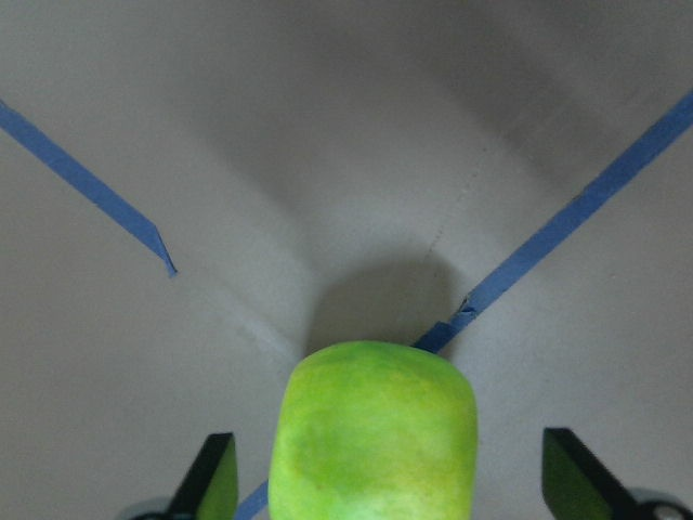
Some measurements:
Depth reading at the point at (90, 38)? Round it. approximately 7 inches
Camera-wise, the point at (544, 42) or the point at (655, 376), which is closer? the point at (544, 42)
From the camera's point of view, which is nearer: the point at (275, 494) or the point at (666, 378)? the point at (275, 494)
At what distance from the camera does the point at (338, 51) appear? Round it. approximately 7 inches
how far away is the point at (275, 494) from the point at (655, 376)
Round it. approximately 6 inches
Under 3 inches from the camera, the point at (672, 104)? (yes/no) no
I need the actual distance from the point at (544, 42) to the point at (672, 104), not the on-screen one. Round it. approximately 2 inches
